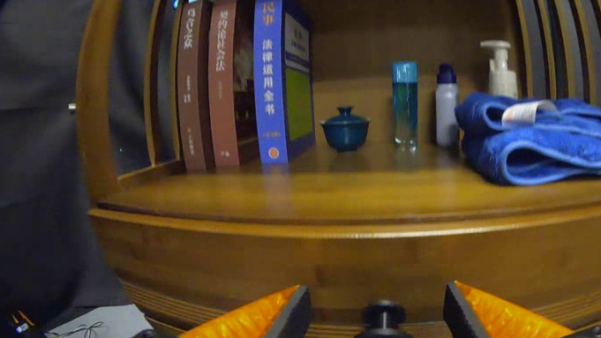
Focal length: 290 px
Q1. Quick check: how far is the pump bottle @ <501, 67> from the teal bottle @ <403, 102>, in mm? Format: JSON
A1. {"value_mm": 163}

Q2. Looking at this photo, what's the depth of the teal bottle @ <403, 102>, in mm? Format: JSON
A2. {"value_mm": 375}

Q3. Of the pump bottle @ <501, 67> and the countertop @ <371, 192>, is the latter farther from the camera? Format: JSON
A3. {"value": false}

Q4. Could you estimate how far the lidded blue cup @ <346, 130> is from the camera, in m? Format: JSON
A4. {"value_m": 0.376}

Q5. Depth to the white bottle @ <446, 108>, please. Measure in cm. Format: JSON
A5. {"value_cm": 35.6}

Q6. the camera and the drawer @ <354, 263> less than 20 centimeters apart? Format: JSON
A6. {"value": true}

